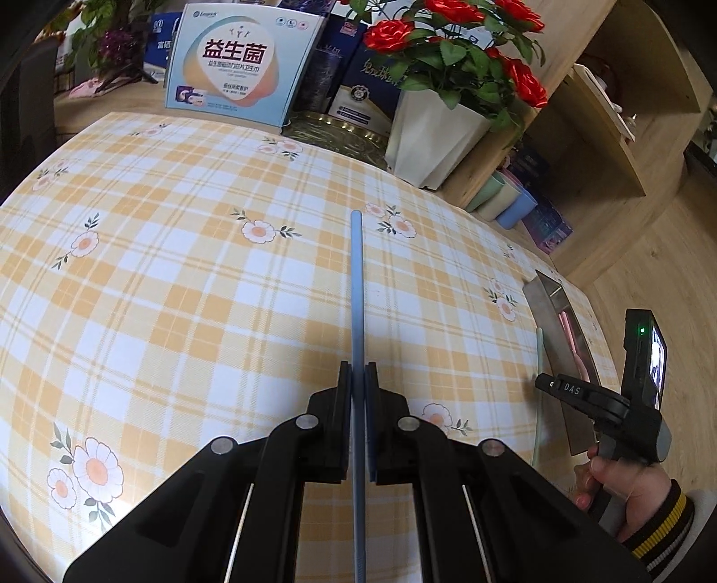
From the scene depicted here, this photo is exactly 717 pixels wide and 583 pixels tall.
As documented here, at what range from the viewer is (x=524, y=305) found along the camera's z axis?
35.9cm

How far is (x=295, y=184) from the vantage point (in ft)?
0.955

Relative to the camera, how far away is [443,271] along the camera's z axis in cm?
30.9

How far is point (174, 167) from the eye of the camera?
0.232 meters

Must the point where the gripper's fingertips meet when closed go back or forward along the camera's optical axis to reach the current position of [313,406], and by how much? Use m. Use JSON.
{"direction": "back", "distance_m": 0.041}

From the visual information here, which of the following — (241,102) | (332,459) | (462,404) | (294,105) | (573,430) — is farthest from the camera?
(294,105)

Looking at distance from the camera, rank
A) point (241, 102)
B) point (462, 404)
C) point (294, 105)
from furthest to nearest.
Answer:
point (294, 105), point (241, 102), point (462, 404)

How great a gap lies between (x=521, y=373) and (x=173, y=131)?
549 mm

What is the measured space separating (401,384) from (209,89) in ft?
1.854

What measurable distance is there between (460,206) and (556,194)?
0.494 m

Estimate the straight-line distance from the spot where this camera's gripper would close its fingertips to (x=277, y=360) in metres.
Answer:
0.066

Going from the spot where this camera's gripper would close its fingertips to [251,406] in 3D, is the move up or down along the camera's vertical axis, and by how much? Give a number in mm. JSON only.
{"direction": "down", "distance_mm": 30}

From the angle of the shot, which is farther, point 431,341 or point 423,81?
point 423,81

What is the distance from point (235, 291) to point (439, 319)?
0.603 feet

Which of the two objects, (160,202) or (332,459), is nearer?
(332,459)

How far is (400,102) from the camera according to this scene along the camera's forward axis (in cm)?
38.1

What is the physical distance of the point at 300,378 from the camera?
0.171 metres

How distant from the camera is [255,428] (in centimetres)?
14.1

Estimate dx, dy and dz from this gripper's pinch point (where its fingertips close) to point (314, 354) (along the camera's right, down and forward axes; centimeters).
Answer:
(-2.9, 0.4, 5.5)

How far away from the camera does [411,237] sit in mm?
322

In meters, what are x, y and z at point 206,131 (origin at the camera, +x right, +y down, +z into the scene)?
(-0.211, -0.236, 0.295)

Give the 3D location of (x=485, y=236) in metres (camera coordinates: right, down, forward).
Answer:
(0.225, -0.108, 0.434)

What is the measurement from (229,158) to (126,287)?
204mm

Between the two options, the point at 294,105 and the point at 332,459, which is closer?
the point at 332,459

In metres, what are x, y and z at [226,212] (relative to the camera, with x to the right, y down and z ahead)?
(-0.119, -0.079, 0.226)

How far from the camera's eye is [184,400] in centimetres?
13.1

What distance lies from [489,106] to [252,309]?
0.427m
